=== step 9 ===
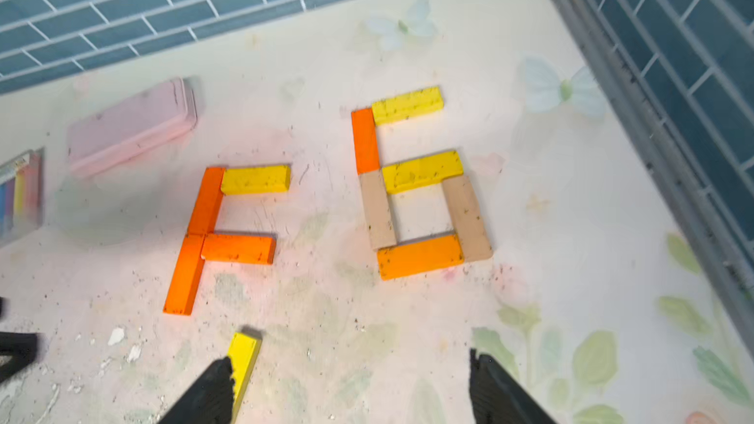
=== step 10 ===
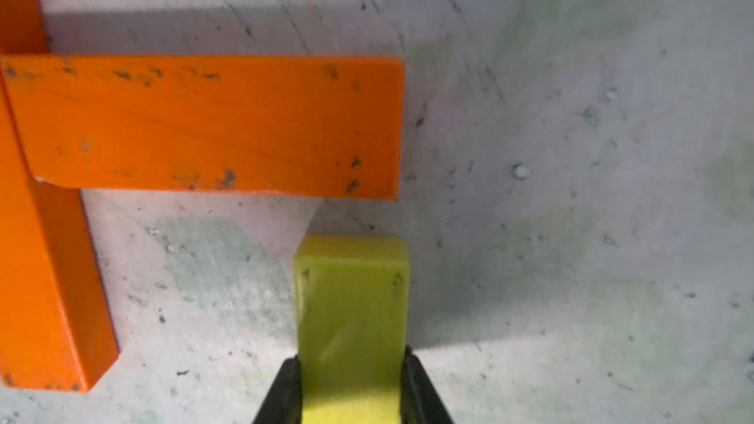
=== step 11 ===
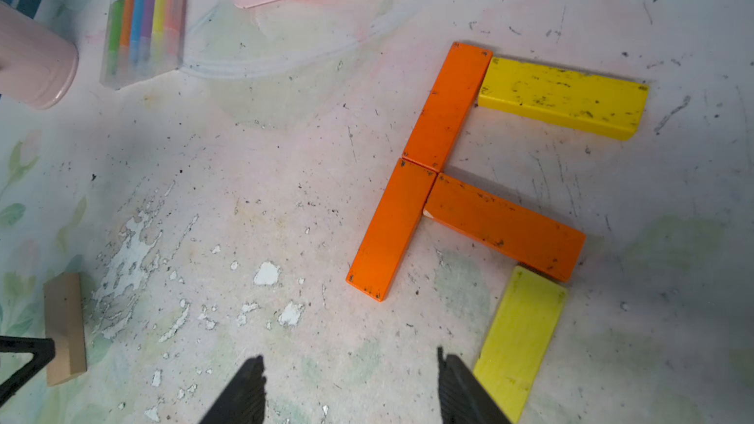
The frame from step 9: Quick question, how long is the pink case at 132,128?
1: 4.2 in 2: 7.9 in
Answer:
2
